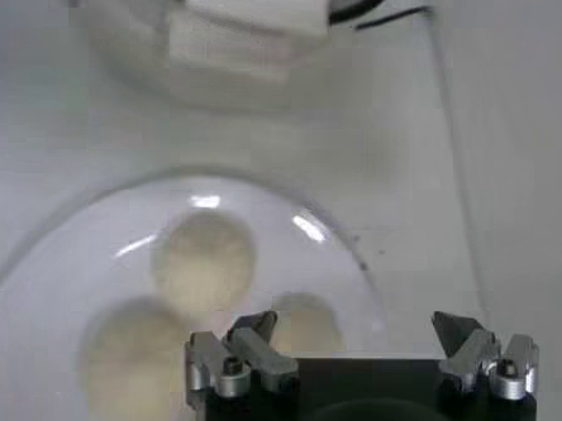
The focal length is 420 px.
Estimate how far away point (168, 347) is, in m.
0.332
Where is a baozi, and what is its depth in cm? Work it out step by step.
Location: (203, 259)
Edges: (166, 302), (245, 224)
Apparent size = sqrt((245 - 166)**2 + (302 - 224)**2) = 111 px
Real size ~ 9.2 cm
Distance = focal length * real size / apparent size = 420 * 9.2 / 111 = 34.8 cm
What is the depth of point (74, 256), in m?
0.314
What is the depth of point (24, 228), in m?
0.319
